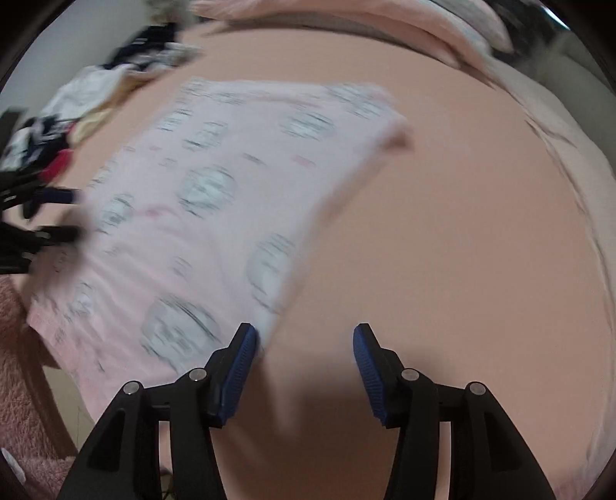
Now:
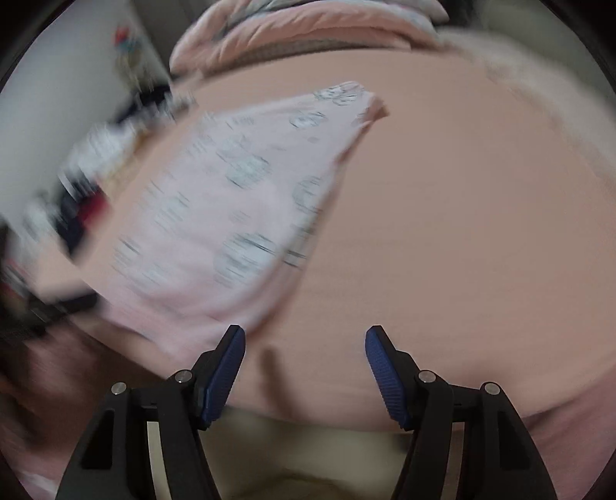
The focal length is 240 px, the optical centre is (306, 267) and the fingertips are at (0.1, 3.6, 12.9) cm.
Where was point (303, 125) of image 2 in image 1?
[300, 131]
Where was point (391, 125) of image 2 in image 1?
[409, 165]
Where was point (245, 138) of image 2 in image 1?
[224, 129]
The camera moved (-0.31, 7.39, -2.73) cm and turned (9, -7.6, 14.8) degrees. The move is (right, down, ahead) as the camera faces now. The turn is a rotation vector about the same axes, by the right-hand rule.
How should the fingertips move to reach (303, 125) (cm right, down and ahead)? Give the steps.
Same point in image 1: (300, 131)
Lens distortion: too large to triangulate
Estimated depth ≈ 22.8 cm
Right of the camera ≈ -0.3 cm
Down from the camera ≈ -15.5 cm
Offset = (right, down, depth) - fingertips = (-0.3, -15.5, 22.8) - (0.1, 3.6, 12.9) = (-0.4, -19.1, 9.9) cm
If I closed now, would that point be between the fingertips? no
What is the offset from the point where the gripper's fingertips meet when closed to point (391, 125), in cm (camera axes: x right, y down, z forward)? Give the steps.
Same point in image 1: (409, 165)
Lens distortion: too large to triangulate
Estimated depth ≈ 19.6 cm
Right of the camera ≈ 8.5 cm
Down from the camera ≈ -14.2 cm
Offset = (right, down, depth) - fingertips = (8.5, -14.2, 19.6) - (0.1, 3.6, 12.9) = (8.4, -17.8, 6.7) cm
If I closed now, would that point be between the fingertips? no
